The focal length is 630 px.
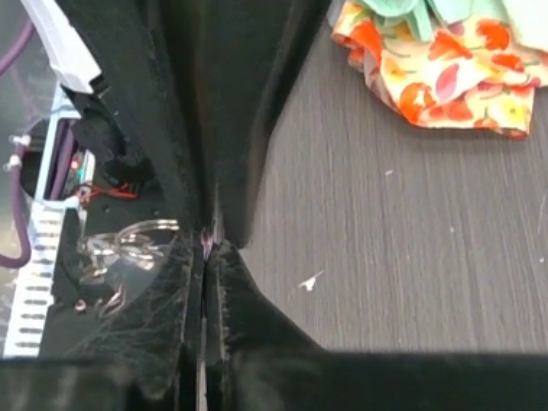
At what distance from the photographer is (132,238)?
490mm

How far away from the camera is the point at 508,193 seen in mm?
544

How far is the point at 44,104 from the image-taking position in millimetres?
542

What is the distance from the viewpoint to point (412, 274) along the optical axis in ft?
1.67

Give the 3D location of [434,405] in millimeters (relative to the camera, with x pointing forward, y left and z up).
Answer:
(34, -8, -10)

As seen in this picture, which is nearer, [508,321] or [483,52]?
[508,321]

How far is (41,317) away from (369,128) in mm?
316

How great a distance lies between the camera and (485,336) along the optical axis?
1.619 ft

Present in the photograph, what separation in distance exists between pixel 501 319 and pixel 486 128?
17.0 centimetres

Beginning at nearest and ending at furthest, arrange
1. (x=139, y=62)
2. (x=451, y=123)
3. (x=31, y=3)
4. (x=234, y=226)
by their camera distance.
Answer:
(x=139, y=62) < (x=234, y=226) < (x=31, y=3) < (x=451, y=123)

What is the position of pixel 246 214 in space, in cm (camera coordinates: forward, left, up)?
(14.4, 0.7, -0.2)

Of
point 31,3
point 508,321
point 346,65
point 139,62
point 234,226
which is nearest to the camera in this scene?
point 139,62

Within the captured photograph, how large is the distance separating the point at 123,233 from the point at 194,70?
1.290 feet

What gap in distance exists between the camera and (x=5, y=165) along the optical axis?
0.52 metres

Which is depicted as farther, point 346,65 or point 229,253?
point 346,65

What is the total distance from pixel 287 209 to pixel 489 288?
17.0 cm

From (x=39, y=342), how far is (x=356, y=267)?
0.25 metres

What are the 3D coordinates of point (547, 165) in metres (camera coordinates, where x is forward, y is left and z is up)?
(0.559, -0.234, 0.035)

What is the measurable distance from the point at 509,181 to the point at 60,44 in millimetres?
384

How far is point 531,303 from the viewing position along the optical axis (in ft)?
1.67

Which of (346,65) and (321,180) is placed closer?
(321,180)

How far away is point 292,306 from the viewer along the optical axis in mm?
489

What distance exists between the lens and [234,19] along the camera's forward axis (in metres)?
0.10
